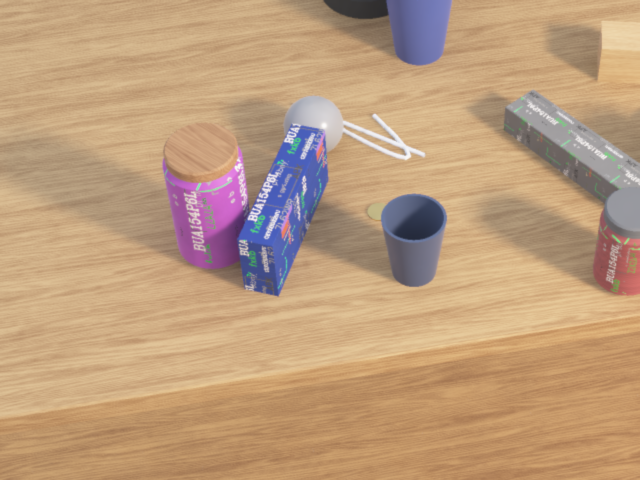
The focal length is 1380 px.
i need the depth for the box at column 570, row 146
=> 1.51 meters
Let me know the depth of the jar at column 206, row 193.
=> 1.38 meters
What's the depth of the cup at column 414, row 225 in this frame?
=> 1.44 meters
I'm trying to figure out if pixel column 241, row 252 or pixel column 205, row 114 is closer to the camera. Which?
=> Pixel column 241, row 252
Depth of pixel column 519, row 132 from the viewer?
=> 1.56 meters
